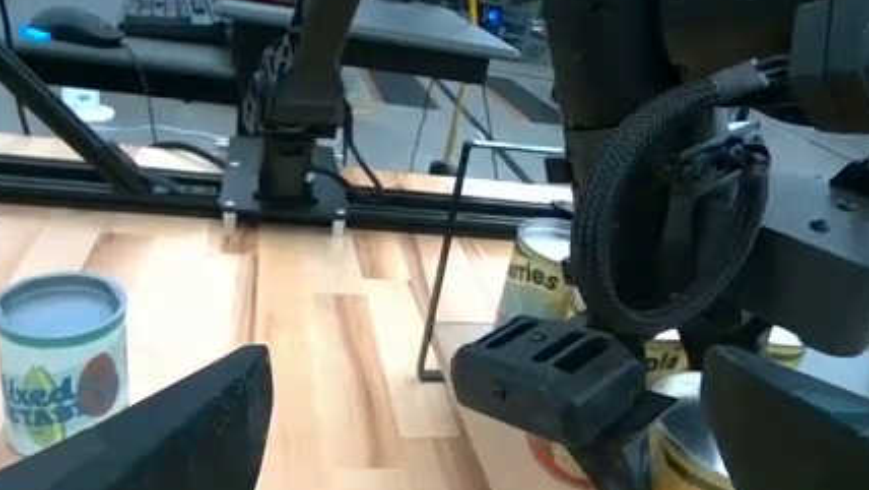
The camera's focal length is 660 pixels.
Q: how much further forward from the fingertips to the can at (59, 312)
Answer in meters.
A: 0.221 m.
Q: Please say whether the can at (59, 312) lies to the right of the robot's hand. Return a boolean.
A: False
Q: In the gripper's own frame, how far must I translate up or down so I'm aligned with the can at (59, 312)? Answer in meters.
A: 0.096 m down.
